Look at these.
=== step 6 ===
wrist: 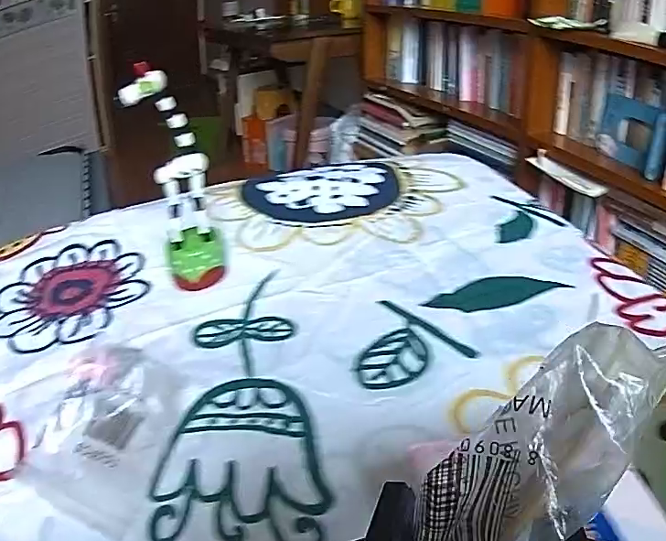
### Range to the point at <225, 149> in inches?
115.0

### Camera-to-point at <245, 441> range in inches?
11.4

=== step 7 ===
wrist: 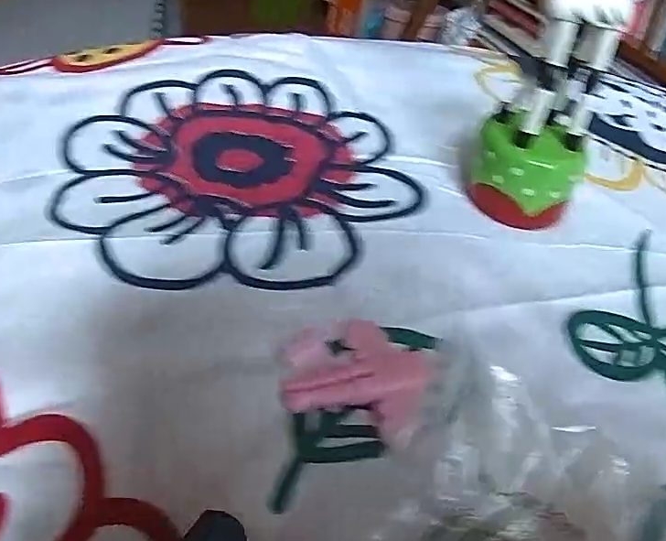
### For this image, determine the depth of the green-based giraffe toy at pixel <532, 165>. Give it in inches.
7.8

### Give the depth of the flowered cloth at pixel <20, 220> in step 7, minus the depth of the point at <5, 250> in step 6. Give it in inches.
-13.0

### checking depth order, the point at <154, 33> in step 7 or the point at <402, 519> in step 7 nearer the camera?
point at <402, 519> in step 7

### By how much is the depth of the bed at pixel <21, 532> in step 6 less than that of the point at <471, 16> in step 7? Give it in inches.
52.7

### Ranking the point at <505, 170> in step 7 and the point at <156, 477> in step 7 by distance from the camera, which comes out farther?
point at <505, 170> in step 7

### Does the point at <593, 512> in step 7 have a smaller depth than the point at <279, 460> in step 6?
Yes

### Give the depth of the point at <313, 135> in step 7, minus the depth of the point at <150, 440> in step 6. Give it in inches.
-1.9

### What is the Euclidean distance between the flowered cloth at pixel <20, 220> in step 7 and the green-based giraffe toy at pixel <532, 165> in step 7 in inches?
7.6

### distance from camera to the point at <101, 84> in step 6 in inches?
128.2

